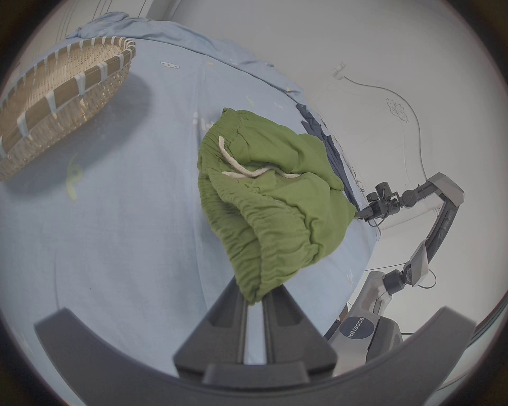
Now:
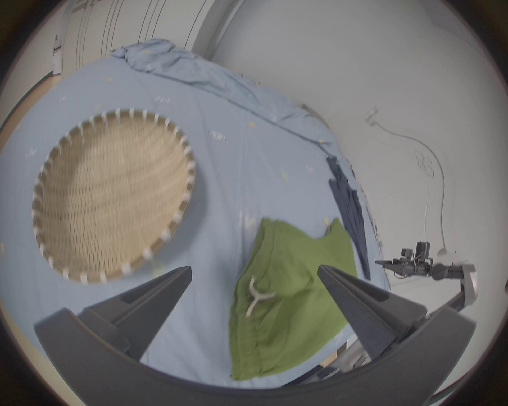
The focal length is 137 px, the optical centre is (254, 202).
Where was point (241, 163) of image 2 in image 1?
[196, 83]
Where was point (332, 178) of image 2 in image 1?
[304, 120]
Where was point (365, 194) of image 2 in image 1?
[340, 144]
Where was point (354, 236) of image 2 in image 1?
[335, 170]
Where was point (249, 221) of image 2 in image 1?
[206, 124]
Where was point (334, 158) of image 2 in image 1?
[304, 106]
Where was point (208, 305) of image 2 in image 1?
[143, 229]
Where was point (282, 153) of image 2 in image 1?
[245, 87]
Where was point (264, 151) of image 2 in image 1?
[224, 81]
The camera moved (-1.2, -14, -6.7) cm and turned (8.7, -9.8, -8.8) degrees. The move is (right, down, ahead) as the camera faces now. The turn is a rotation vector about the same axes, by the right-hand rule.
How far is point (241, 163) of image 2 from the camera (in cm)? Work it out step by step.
In image 1: (196, 83)
Lens distortion: too large to triangulate
Depth by eye: about 35.7 cm
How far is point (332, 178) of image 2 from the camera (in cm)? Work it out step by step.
In image 1: (304, 120)
Lens distortion: too large to triangulate
Depth by eye: about 67.9 cm
